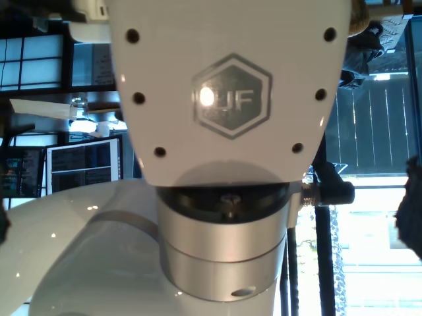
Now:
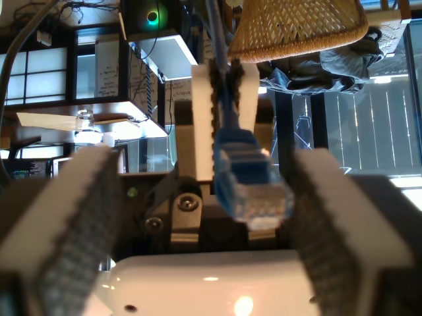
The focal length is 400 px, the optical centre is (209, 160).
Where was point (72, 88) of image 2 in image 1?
[68, 76]
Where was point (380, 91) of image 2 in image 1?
[379, 89]
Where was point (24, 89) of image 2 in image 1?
[19, 75]
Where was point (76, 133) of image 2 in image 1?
[70, 121]
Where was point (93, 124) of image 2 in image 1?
[88, 112]
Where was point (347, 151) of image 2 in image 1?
[344, 148]
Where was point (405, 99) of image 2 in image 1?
[404, 97]
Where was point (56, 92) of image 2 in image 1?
[51, 79]
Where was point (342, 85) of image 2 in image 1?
[341, 80]
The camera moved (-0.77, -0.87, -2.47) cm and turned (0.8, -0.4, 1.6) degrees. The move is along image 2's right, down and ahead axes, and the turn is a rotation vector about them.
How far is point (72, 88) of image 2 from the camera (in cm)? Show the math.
Same point in image 1: (68, 76)
Lens distortion: small
With the camera's turn undone = (68, 76) rotated by (-0.8, 0.4, -1.6) degrees = (69, 86)
Shift in x = 69 - 72 = -3 px, too small to triangulate
Estimated depth ≈ 254.7 cm
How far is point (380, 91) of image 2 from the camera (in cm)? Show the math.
Same point in image 1: (379, 89)
Lens distortion: small
With the camera's turn undone = (379, 89) rotated by (-0.8, 0.4, -1.6) degrees = (380, 90)
Shift in y = 90 - 91 = -1 px, too small to triangulate
Estimated depth ≈ 262.2 cm
